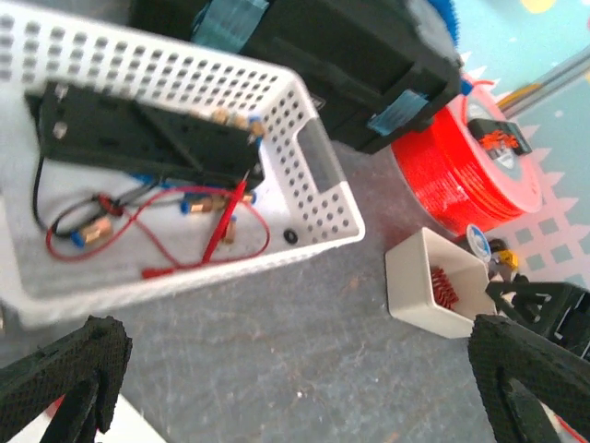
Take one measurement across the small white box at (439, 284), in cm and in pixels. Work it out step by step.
Real size ≈ 12.8 cm
Edge pixels: (416, 325), (461, 248)
Size in the image = sqrt((461 - 416)^2 + (325 - 248)^2) = 89 px
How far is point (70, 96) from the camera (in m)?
0.29
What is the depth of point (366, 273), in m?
0.48
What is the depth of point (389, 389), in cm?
42.5
